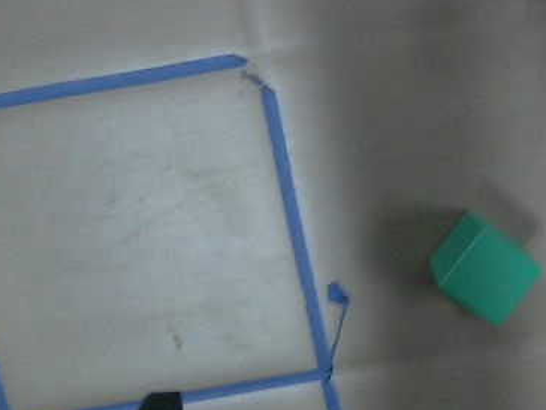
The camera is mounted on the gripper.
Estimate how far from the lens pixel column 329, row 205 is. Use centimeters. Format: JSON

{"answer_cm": 48.0}

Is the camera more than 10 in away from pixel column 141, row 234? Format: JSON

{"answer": true}

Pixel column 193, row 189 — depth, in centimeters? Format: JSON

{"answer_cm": 48.3}

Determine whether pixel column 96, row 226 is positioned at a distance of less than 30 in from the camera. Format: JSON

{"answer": true}

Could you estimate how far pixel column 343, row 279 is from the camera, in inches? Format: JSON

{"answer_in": 19.4}

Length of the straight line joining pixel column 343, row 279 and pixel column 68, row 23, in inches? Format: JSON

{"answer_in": 9.9}

